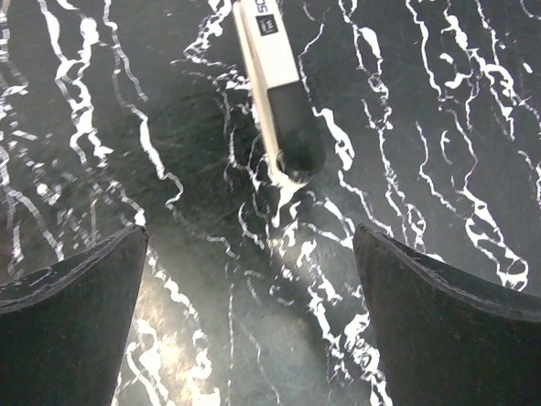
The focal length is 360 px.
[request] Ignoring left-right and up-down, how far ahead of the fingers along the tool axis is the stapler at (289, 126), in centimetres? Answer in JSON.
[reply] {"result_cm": 11}
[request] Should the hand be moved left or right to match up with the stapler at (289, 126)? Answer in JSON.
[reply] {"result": "right"}
